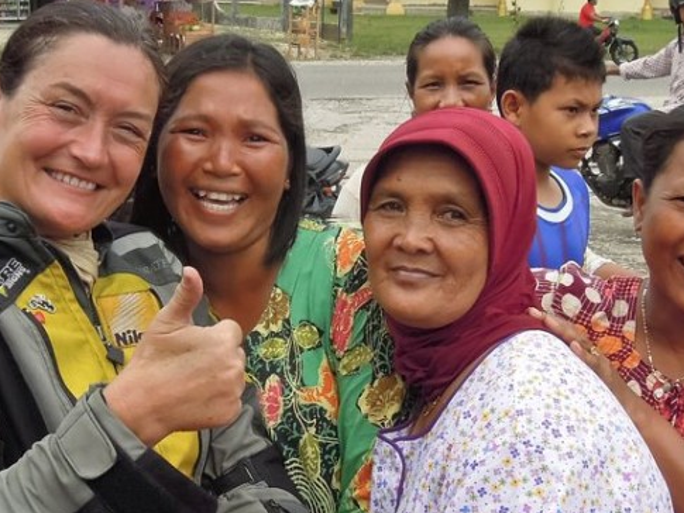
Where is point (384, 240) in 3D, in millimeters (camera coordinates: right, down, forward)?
(58, -22, 1483)

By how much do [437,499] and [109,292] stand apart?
0.53 m

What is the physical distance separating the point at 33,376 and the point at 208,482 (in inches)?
12.5

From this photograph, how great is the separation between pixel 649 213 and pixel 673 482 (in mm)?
484

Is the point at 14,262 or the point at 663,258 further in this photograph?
the point at 663,258

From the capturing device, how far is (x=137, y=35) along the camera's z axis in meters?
1.50

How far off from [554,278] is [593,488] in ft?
2.44

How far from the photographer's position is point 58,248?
1399 millimetres

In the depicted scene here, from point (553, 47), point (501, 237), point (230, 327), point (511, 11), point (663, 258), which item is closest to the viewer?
point (230, 327)

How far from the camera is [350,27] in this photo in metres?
22.7

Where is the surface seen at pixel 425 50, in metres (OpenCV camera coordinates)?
(0.26, -0.65, 3.39)

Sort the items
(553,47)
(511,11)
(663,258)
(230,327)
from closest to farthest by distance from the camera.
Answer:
(230,327)
(663,258)
(553,47)
(511,11)

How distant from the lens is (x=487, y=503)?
1.16m

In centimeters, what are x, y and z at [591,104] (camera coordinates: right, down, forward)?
(75, -45, 326)

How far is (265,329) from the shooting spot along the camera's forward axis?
175 cm

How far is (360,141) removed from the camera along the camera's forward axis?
34.1ft

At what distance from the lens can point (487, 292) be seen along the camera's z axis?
1427 mm

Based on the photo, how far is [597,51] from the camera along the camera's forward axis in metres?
3.30

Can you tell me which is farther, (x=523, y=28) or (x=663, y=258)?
(x=523, y=28)

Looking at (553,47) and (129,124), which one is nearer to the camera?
(129,124)

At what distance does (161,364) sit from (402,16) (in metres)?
32.8

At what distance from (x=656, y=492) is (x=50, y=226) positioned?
2.74 ft

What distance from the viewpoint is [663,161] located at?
1.79 metres
